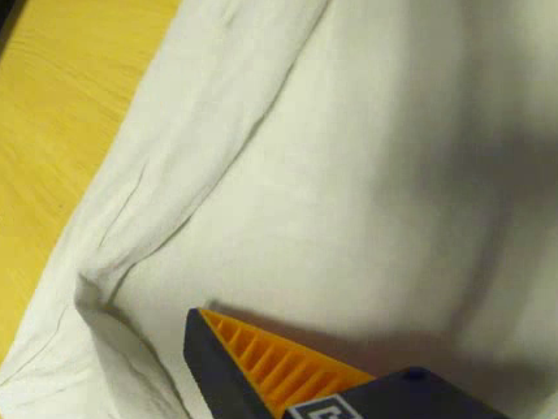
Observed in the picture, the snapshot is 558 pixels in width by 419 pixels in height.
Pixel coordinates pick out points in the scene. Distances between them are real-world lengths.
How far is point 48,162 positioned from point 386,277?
21.9 centimetres

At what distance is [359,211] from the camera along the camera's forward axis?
0.487 feet

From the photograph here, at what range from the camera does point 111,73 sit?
217 millimetres

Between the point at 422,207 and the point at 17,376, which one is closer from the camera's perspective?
the point at 422,207

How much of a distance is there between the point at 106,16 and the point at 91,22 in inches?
0.57

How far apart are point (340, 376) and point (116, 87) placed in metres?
0.202

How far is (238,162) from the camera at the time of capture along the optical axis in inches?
6.67

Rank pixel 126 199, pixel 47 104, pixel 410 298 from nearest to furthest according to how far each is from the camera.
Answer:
1. pixel 410 298
2. pixel 126 199
3. pixel 47 104

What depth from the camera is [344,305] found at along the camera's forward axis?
147 mm

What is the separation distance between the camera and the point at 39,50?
25.9cm

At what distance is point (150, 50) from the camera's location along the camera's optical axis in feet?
0.668

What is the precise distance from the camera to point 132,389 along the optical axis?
162 mm

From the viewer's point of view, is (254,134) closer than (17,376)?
Yes

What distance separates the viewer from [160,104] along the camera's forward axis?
184 mm

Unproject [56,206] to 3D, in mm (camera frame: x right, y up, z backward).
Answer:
(-136, 0, -231)

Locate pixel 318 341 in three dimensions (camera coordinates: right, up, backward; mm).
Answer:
(19, -54, -149)

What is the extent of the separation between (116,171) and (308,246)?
10.5cm

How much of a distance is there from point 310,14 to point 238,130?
2.46 inches

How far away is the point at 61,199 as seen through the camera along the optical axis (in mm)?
229

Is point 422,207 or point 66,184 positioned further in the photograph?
point 66,184

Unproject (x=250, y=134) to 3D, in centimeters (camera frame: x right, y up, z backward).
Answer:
(-1.1, 3.4, -16.7)

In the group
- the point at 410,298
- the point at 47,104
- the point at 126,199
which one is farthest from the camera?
the point at 47,104

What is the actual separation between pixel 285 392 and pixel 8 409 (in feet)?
0.775
